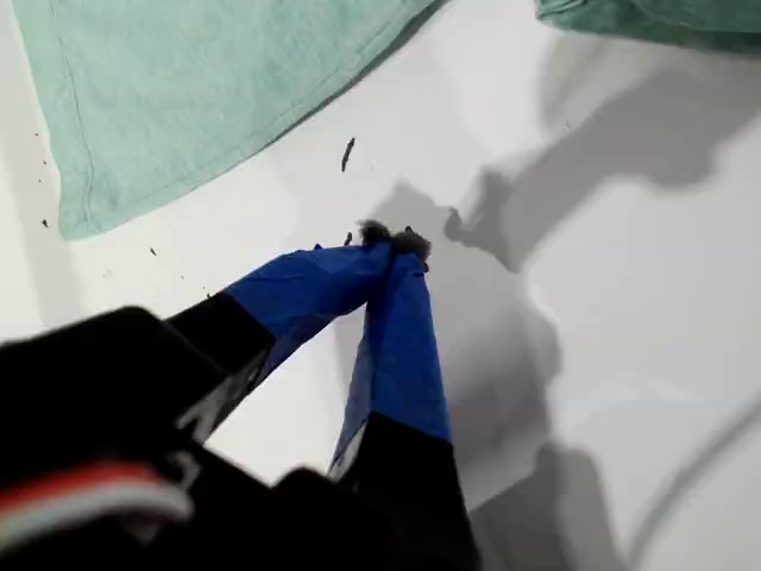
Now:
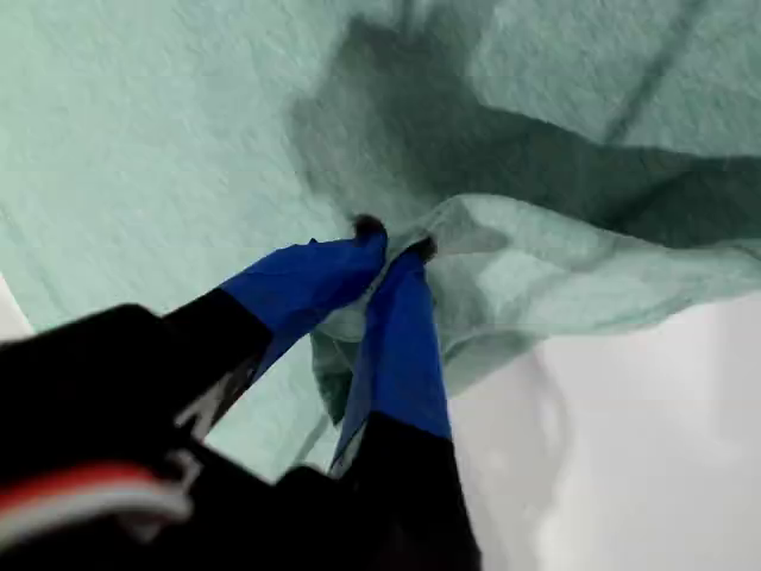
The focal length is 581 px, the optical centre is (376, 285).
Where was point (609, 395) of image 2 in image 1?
out of view
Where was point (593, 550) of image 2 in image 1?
[733, 251]
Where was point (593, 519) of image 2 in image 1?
[745, 178]
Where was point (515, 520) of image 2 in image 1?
[604, 200]
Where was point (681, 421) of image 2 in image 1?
out of view
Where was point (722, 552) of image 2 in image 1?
out of view
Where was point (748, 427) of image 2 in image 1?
out of view
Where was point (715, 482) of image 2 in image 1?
out of view
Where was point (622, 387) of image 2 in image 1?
out of view
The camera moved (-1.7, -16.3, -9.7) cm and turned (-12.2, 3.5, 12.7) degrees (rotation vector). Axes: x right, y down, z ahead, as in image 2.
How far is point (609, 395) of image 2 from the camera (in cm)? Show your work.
In image 1: out of view, so can't triangulate
Depth by eye ≈ 20.2 cm
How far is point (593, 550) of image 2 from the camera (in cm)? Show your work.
In image 1: (733, 251)
Lens distortion: small
Corrected for the turn = (733, 251) rotated by (12.2, -3.5, -12.7) degrees = (672, 51)
Disparity in y = 51 - 550 = -499 px
Pixels from centre = 51 - 285 = -234 px
Depth = (focal length · move down - pixels from centre · move ahead) / disparity = (581 · (-16.3) - (-234) · (-9.7)) / (-499) = (-9470.3 - 2269.8) / (-499) = -11740.1 / (-499) = 23.5 cm
